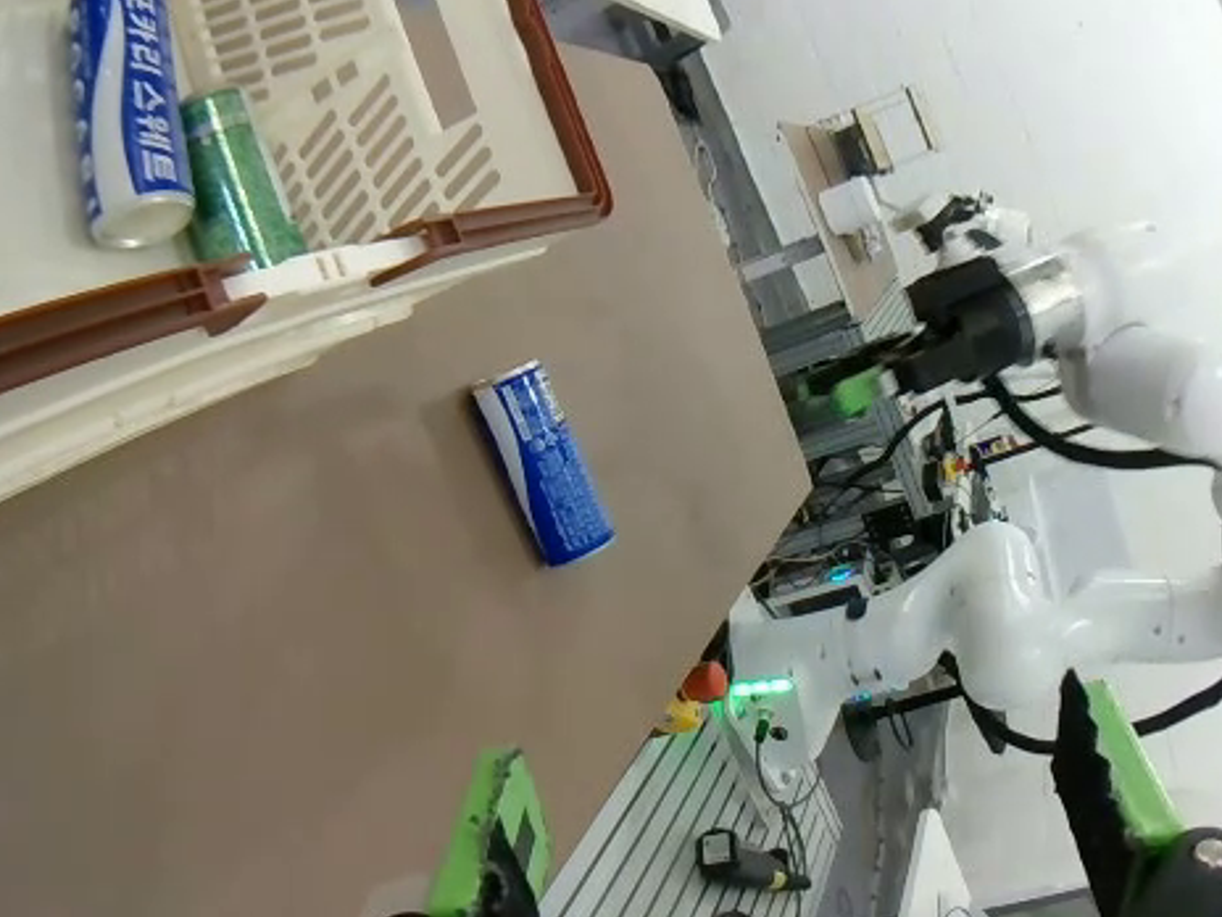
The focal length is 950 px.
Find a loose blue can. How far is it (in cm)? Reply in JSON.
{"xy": [543, 459], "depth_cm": 61.5}
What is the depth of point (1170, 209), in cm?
388.4
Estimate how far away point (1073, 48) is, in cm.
372.7
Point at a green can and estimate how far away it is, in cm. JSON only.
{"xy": [243, 177], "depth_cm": 39.9}
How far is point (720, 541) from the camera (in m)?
0.94
